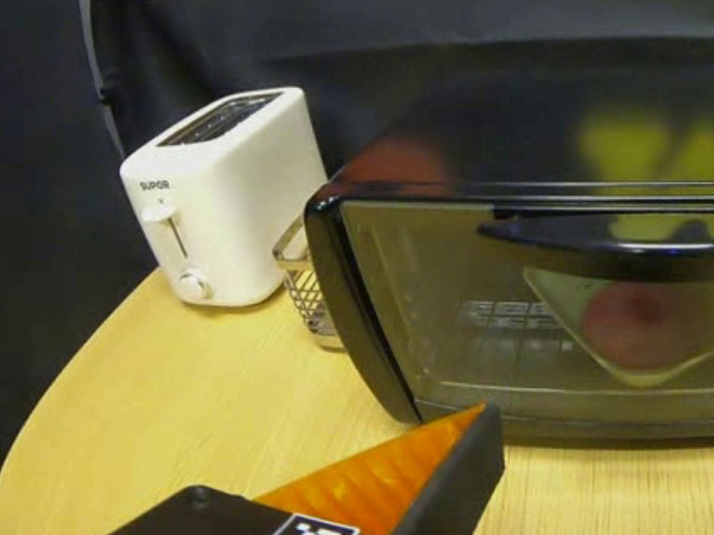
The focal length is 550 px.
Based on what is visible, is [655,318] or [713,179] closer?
[713,179]

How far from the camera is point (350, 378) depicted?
0.381 meters

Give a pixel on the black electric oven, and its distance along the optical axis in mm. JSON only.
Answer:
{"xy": [662, 279], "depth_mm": 153}

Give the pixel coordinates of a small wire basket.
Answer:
(302, 279)

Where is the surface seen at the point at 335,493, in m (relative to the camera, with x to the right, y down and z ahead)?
(-0.011, 0.058, 0.118)

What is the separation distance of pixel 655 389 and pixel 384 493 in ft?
0.558

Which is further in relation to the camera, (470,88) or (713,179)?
(470,88)

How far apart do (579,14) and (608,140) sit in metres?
0.345

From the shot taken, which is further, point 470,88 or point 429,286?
point 470,88

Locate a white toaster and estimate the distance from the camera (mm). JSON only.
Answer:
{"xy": [223, 194], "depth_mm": 418}

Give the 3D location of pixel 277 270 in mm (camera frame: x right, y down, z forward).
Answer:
(-72, 5, 479)

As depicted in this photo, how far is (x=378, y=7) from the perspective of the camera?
1.736 ft

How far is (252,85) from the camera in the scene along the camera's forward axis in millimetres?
644

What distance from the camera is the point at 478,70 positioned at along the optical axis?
0.518 metres

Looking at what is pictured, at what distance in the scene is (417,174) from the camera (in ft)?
0.712

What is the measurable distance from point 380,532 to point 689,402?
196 mm

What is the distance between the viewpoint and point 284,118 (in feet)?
1.598

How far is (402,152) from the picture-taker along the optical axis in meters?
0.240

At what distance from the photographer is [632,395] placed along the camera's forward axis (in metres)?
0.230

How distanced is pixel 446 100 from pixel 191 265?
0.886 ft
